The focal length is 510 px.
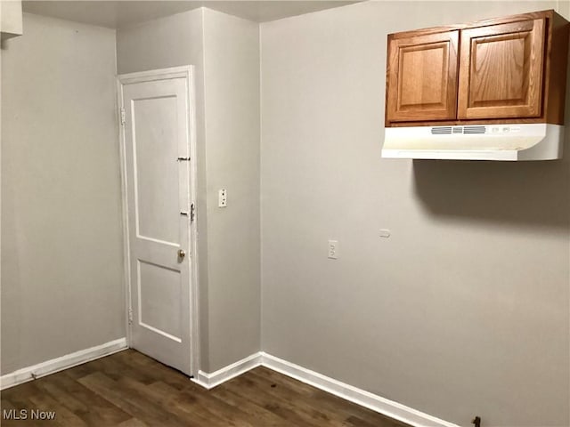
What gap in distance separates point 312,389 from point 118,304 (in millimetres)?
1684

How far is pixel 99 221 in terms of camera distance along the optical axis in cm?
386

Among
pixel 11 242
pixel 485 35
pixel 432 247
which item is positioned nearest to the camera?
pixel 485 35

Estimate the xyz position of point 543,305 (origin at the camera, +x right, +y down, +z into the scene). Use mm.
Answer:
(1272, 453, 2504)

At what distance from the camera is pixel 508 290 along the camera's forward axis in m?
2.61

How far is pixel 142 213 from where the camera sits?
3848 mm

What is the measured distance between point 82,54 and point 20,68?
46 centimetres

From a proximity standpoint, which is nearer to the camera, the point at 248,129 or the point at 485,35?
the point at 485,35

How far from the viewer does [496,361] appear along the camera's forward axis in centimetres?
268

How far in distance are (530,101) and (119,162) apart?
292 centimetres

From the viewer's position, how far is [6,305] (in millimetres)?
3389

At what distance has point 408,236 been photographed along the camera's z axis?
294 centimetres

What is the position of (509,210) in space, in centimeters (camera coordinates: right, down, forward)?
(113, -2, 255)

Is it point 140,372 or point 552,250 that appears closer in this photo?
point 552,250

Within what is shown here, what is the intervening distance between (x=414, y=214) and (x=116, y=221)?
2317 millimetres

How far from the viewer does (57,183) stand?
141 inches

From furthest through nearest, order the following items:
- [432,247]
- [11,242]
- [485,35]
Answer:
[11,242] → [432,247] → [485,35]

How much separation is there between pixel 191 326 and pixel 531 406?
7.05 ft

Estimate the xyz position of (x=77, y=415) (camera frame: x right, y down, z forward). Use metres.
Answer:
(-1.26, 1.23, 3.10)

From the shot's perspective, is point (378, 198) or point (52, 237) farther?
point (52, 237)

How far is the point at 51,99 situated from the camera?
3492mm

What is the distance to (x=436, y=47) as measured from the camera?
237 cm

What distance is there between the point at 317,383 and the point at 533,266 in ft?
5.46
